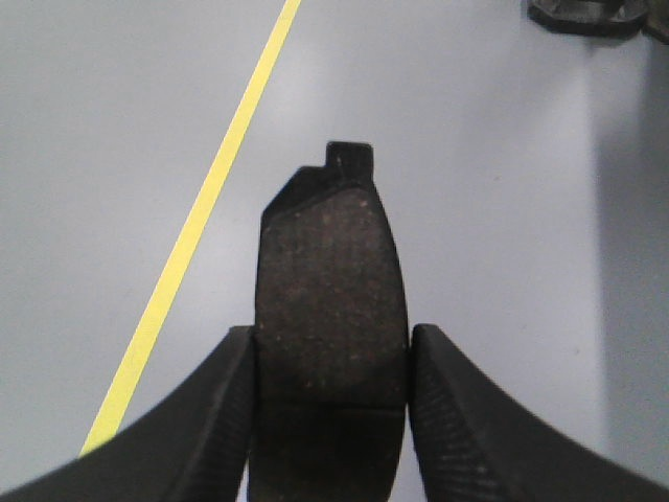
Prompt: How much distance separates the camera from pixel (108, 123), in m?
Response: 1.57

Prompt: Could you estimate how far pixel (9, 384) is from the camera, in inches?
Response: 44

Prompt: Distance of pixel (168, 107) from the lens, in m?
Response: 1.60

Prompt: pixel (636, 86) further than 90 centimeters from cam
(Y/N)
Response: Y

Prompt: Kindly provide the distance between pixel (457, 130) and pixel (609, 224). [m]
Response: 0.47

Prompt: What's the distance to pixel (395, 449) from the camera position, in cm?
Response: 12

